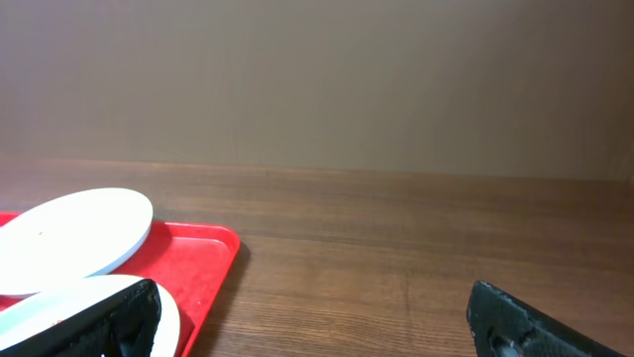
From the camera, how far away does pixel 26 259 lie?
380 mm

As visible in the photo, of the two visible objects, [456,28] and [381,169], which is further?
[381,169]

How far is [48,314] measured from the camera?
0.300 meters

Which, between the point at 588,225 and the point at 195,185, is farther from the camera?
the point at 195,185

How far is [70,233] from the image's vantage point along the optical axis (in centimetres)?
41.5

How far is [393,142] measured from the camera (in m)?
0.590

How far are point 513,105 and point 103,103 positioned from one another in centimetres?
74.8

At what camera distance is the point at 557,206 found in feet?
1.643

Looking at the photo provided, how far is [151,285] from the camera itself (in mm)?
90

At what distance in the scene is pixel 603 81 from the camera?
50.7 centimetres

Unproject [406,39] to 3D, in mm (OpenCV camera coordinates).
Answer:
(148, -220, 510)

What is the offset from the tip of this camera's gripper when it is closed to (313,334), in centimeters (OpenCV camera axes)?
(0.0, 10.9, 19.9)

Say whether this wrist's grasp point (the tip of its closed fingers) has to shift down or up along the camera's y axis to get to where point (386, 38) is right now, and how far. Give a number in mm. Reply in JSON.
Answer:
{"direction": "up", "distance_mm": 257}

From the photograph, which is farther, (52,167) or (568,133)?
(52,167)

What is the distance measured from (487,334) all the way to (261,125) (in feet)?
1.823

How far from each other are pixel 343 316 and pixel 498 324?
0.833ft

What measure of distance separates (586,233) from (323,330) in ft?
1.296

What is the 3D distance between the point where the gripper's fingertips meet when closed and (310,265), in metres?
0.293

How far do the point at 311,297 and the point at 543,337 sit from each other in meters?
0.289

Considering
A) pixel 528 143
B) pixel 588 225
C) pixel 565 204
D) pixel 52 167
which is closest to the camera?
pixel 588 225

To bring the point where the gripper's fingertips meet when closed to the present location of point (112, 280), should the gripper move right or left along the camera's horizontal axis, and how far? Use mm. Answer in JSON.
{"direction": "left", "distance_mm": 203}

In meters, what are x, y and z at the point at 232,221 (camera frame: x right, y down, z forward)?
(-0.118, 0.064, 0.463)

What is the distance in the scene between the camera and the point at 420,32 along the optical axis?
0.503m

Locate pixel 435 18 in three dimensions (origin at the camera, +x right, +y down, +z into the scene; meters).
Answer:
(0.187, -0.245, 0.492)

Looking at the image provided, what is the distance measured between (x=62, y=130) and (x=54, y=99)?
63 millimetres

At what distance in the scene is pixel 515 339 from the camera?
0.073 m

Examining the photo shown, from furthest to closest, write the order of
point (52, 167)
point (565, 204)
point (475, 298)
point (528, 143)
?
point (52, 167) → point (528, 143) → point (565, 204) → point (475, 298)
